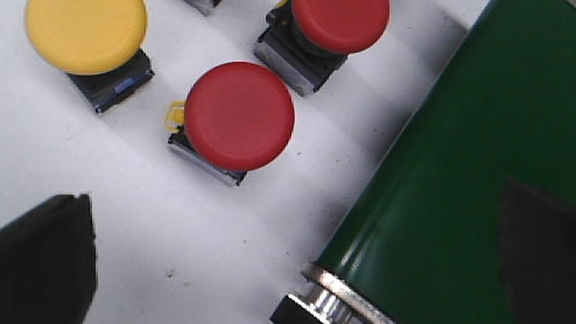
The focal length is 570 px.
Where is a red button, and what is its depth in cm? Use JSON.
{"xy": [239, 112], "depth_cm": 19.4}
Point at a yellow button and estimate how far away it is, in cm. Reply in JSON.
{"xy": [86, 15], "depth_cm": 18.9}
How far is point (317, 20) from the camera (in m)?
0.209
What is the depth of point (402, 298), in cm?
20.0
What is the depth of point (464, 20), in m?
0.312
